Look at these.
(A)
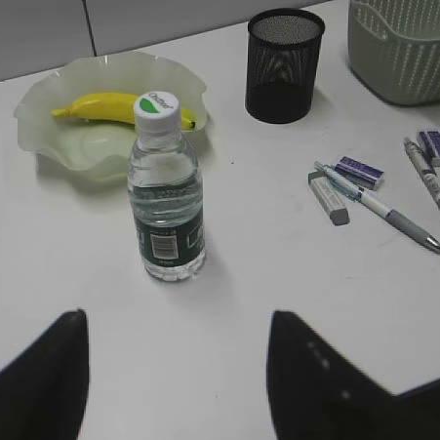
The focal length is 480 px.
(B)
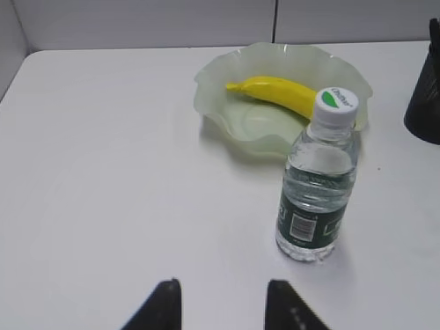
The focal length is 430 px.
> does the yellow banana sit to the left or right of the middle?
right
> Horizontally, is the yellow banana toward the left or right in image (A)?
left
